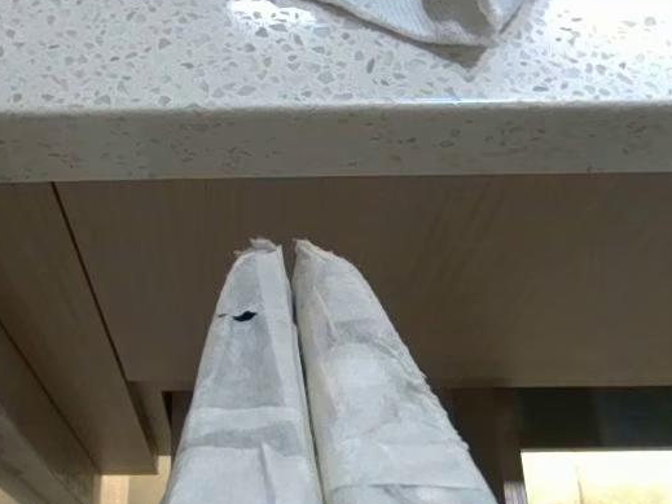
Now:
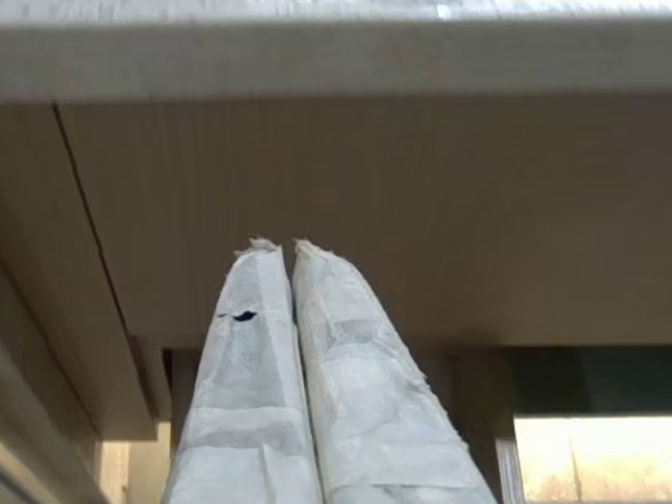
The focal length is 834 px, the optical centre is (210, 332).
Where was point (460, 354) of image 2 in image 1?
[466, 390]
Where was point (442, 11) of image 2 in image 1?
[459, 97]
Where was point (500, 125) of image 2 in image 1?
[515, 193]
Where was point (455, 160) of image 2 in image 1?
[467, 225]
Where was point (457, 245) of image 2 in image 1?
[467, 301]
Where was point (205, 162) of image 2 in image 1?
[207, 227]
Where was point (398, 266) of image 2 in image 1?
[405, 320]
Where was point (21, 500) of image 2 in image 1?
out of view
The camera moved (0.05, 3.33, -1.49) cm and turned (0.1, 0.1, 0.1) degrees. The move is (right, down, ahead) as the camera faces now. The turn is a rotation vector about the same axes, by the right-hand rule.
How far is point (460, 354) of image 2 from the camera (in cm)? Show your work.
Same point in image 1: (466, 390)
Lens distortion: small
Without the rotation = (466, 390) rotated by (-0.1, -0.1, -0.1) degrees = (465, 391)
Parallax in y = 391 - 354 = 37 px
Pixels from centre = 391 - 332 = 59 px
Depth = (focal length * move down - pixels from centre * move ahead) / parallax = (834 * 3.33 - 59 * (-1.49)) / 37 = (2777.22 - (-87.91)) / 37 = 2865.13 / 37 = 77.4 cm
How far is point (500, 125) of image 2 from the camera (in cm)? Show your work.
Same point in image 1: (515, 193)
Lens distortion: small
Without the rotation = (515, 193) rotated by (-0.1, -0.1, -0.1) degrees = (513, 194)
Parallax in y = 194 - 125 = 69 px
Pixels from centre = 194 - 332 = -138 px
Depth = (focal length * move down - pixels from centre * move ahead) / parallax = (834 * 3.33 - (-138) * (-1.49)) / 69 = (2777.22 - 205.62) / 69 = 2571.6 / 69 = 37.3 cm
